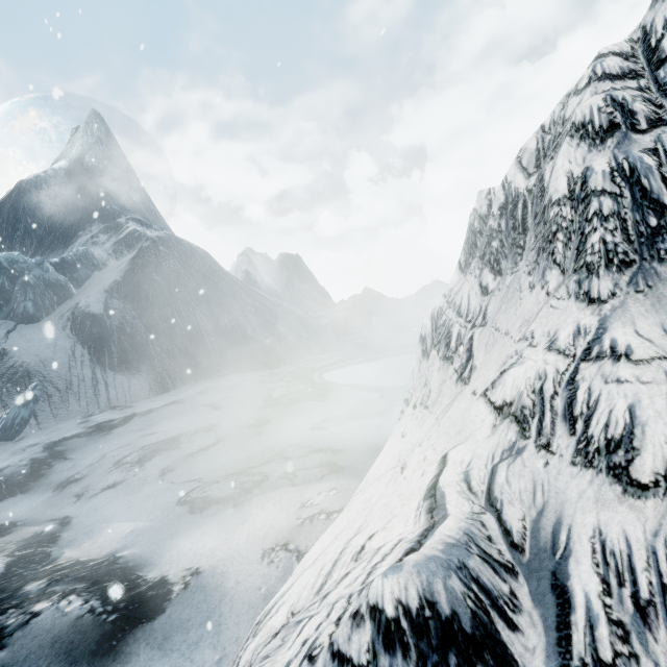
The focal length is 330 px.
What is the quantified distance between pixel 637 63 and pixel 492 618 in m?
3.84

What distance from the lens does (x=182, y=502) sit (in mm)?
5402

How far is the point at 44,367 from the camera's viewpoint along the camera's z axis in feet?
52.1

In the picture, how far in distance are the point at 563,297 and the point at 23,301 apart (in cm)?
2555

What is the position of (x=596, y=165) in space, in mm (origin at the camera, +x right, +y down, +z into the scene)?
(1762, -1127, 2232)

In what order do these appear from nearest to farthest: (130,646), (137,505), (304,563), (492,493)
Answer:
(492,493)
(304,563)
(130,646)
(137,505)

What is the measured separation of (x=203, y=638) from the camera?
2.84 m

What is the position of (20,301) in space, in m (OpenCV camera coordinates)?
(-17.86, -1.81, 19.02)

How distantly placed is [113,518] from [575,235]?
7189mm

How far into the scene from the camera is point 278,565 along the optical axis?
346 cm

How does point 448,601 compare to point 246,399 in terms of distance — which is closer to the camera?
point 448,601

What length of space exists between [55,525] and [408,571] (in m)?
6.72

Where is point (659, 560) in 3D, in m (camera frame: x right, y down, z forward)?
(1.19, 0.83, 1.22)

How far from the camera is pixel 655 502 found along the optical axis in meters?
1.29

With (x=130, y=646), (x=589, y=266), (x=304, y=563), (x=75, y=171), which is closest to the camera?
(x=589, y=266)

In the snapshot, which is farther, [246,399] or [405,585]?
[246,399]

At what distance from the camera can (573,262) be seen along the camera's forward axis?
7.19ft

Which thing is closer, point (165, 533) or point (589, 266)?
point (589, 266)

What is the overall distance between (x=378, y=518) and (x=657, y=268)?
2.15 metres

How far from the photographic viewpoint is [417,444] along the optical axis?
2482 millimetres

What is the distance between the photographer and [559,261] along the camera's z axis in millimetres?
2287

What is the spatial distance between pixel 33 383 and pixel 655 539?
20178 mm

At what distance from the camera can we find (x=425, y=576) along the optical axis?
1.36m
